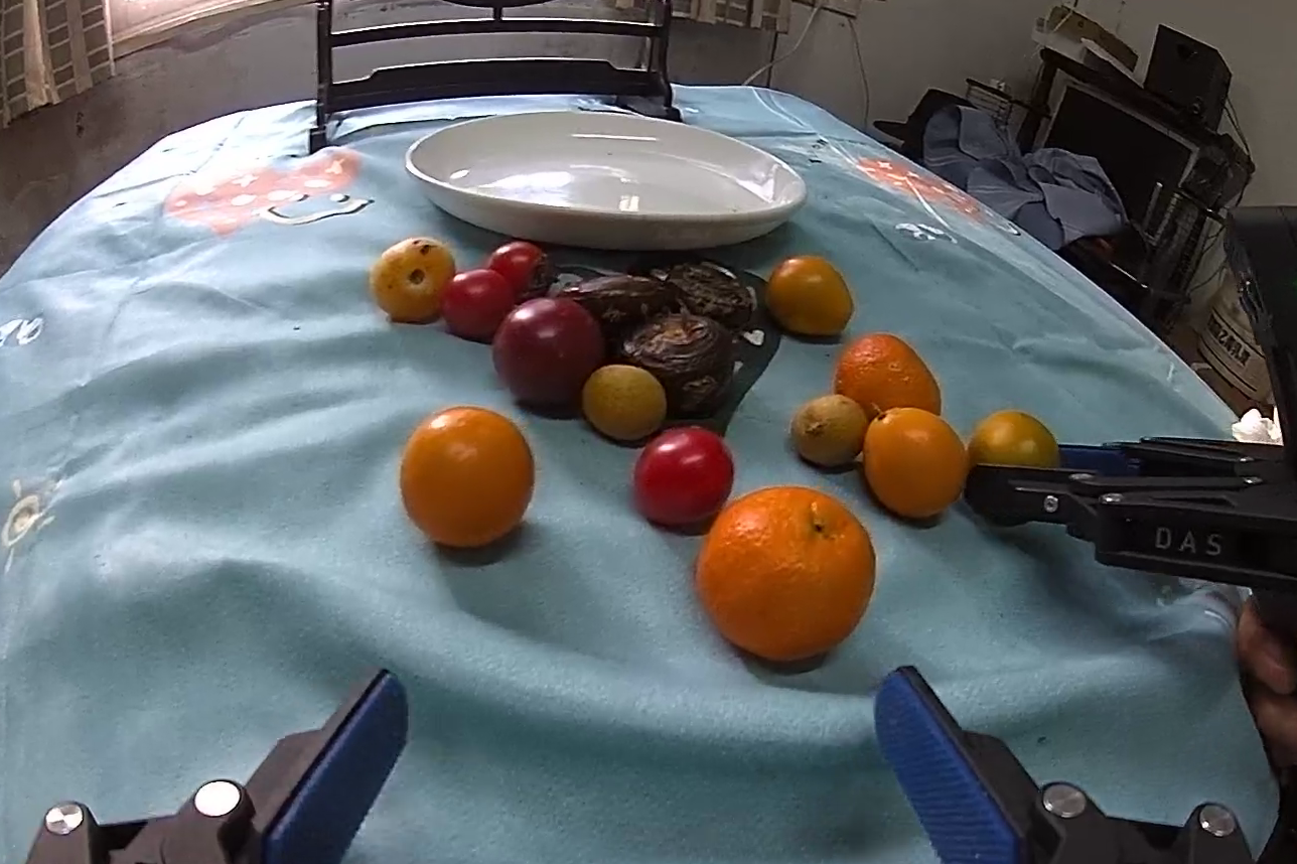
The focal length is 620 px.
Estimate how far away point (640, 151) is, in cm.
43.8
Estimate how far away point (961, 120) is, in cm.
100.4
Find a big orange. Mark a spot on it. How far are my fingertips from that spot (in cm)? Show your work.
Where the fingertips would meet: pixel (638, 659), depth ≈ 13.1 cm
Big orange: pixel (786, 573), depth ≈ 13.9 cm
Forward = object depth − fingertip depth = 13.9 − 13.1 = 0.8 cm
Right of the fingertips ≈ 3.4 cm
Down from the fingertips ≈ -1.8 cm
Distance = √(forward² + right² + down²) = √(0.8² + 3.4² + (-1.8)²) = 3.9 cm
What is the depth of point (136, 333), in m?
0.221
